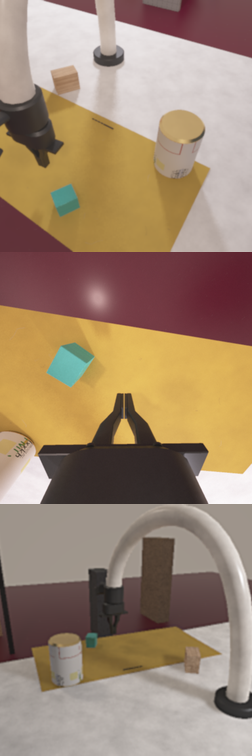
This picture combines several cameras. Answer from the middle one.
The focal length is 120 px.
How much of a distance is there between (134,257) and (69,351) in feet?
2.513

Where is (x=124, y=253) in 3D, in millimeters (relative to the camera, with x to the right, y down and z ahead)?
(-6, -630, 587)

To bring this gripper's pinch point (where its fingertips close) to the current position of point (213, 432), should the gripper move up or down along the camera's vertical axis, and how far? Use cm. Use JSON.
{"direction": "down", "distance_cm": 7.3}

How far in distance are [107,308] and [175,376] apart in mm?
679

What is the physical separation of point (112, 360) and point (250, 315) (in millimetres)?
1008

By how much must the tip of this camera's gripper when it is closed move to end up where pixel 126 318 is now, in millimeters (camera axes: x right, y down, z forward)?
(6, -381, 569)

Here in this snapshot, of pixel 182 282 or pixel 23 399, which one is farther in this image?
pixel 182 282

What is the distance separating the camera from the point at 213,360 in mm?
155

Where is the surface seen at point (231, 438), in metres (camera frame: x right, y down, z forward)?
(0.191, 0.109, 0.210)

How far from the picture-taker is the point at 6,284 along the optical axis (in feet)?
2.068

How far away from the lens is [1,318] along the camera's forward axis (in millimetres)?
134

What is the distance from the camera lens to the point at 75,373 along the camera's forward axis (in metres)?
0.123

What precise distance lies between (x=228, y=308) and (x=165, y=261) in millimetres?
452

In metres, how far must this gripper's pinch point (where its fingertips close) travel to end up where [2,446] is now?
0.202

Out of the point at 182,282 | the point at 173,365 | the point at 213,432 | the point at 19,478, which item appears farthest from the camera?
the point at 182,282

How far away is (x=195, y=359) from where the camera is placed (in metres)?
0.155

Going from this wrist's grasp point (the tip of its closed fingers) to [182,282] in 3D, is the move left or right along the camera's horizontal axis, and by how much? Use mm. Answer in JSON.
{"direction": "right", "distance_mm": 309}

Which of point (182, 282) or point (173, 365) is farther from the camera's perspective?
point (182, 282)

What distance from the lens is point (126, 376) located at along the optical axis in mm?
163

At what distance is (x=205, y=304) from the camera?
67.4 centimetres

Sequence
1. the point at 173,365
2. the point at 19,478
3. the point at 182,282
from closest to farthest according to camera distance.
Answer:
the point at 173,365 < the point at 19,478 < the point at 182,282

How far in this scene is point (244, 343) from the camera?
2.498ft

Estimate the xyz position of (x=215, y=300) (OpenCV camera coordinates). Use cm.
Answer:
(51.4, -44.7, 66.7)

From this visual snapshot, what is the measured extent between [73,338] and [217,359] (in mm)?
189

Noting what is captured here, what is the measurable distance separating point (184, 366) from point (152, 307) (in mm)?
658

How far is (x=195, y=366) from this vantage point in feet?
0.518

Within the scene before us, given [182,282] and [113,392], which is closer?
[113,392]
